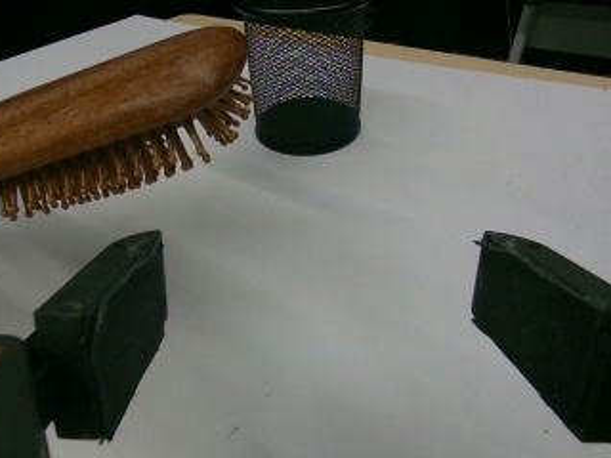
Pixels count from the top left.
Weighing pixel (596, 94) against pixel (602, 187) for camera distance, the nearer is pixel (602, 187).
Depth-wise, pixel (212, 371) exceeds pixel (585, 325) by 0.110 metres.
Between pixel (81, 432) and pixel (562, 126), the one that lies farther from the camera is pixel (562, 126).
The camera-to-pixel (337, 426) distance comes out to 0.160 metres.
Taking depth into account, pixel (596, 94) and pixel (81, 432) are 0.424 metres apart.
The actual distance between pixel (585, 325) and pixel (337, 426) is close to 0.115 metres.
